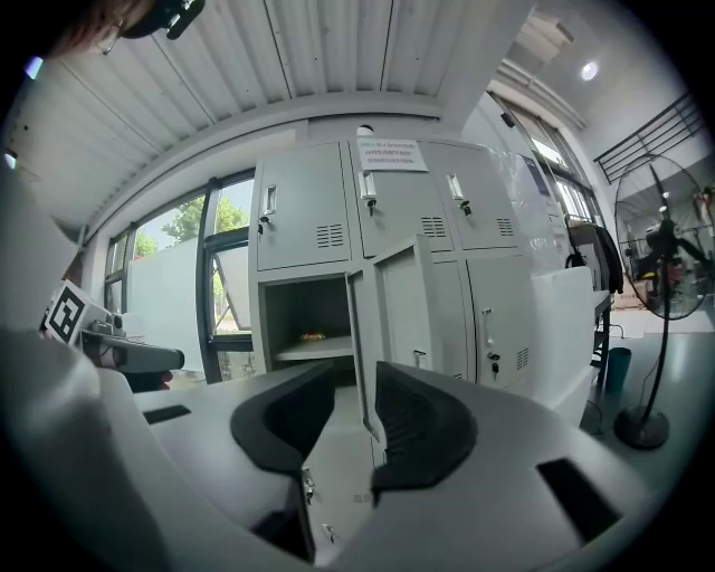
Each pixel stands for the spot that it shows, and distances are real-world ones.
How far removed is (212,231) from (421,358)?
1.799 meters

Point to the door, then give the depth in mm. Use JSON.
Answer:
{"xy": [397, 313], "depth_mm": 264}

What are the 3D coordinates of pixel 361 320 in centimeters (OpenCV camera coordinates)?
(1.3, 9.1, 39.7)

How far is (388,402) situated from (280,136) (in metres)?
1.664

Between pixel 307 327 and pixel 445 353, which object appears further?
pixel 307 327

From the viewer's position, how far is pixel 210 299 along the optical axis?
1146 mm

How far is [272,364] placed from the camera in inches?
16.51

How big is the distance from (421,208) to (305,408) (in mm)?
511

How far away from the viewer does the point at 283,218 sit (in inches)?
17.30

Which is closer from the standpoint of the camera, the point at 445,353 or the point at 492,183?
the point at 445,353

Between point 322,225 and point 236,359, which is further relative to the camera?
point 236,359

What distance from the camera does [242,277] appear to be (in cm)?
126.9

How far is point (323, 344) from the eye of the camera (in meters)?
0.523

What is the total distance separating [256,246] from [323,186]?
259mm

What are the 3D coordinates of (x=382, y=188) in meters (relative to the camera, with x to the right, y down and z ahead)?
(0.076, -0.270, 0.446)

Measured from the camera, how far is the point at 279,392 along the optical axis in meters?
0.060

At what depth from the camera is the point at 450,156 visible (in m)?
0.475

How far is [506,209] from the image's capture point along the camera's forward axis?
459 mm
